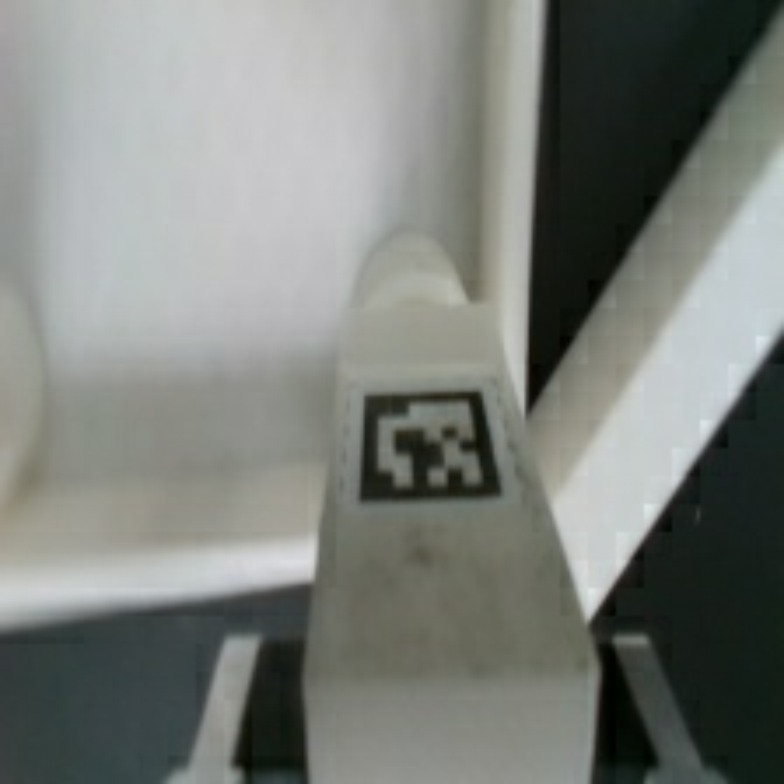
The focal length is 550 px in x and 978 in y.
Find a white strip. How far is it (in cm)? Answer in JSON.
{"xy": [516, 43], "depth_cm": 13.8}
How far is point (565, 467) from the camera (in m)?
0.13
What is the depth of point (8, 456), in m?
0.15
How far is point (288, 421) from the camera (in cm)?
15.4
